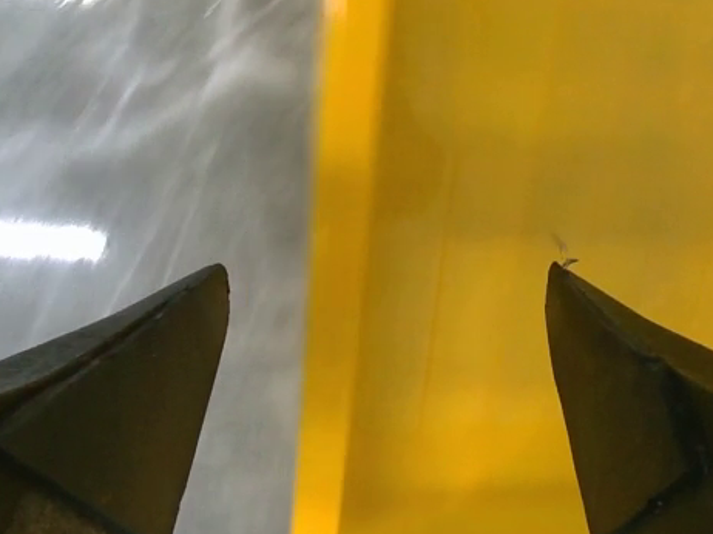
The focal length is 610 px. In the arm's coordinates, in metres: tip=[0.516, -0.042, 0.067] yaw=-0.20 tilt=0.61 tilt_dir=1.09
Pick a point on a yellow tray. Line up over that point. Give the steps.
Yellow tray: at (348, 147)
Going straight down, the gripper lands at: (363, 221)
Offset right in the picture: about -0.004 m
Offset up in the picture: about 0.025 m
Picture right, in the arm's axes = (cos(yaw), sin(yaw)) = (cos(-0.20), sin(-0.20)) = (0.980, -0.199)
Picture up, in the arm's axes = (-sin(yaw), cos(yaw)) = (0.199, 0.980)
Move = offset right * picture right + offset up * picture up = -0.004 * (0.980, -0.199) + 0.025 * (0.199, 0.980) = (0.001, 0.025) m
New position = tip + move = (0.516, -0.042) + (0.001, 0.025) = (0.517, -0.017) m
Length of the move = sqrt(0.001^2 + 0.025^2) = 0.025 m
Lined up to begin with (within 0.02 m)? 0.025 >= 0.02, so no
